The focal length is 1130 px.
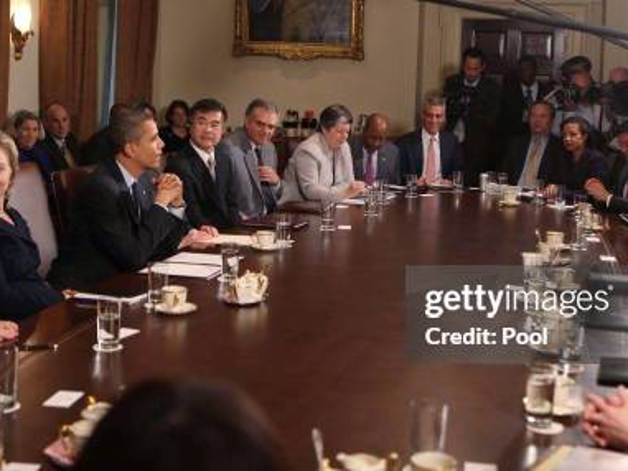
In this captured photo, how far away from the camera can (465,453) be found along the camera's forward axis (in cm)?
202

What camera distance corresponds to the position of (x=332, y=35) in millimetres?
10555

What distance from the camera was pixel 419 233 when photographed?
4.89m

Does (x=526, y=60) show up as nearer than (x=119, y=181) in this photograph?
No

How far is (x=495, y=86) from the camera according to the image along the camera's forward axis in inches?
382

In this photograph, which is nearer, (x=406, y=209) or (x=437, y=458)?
(x=437, y=458)

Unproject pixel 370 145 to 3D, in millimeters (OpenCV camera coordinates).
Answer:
(378, -607, 7648)

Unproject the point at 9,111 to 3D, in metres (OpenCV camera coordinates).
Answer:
(-2.12, -0.86, 7.87)

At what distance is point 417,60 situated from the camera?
34.4 ft

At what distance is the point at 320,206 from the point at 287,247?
4.78 ft

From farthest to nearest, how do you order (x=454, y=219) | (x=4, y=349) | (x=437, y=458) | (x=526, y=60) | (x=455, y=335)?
(x=526, y=60) → (x=454, y=219) → (x=455, y=335) → (x=4, y=349) → (x=437, y=458)

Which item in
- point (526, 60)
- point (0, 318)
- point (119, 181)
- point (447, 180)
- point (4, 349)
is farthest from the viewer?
point (526, 60)

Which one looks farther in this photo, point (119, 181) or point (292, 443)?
point (119, 181)

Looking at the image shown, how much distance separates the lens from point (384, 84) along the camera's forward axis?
10585 mm

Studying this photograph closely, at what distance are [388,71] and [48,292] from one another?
23.4 ft

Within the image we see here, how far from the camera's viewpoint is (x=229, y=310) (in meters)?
3.14

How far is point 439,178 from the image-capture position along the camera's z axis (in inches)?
303

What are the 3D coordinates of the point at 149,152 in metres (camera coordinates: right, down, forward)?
(-0.67, -0.34, 4.58)

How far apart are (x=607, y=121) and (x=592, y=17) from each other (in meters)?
1.16

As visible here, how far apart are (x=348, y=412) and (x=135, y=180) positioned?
2.52 metres

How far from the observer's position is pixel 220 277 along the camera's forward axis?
3606 mm

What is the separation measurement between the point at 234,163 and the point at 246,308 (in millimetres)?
2837

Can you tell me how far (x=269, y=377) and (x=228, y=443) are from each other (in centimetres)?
157
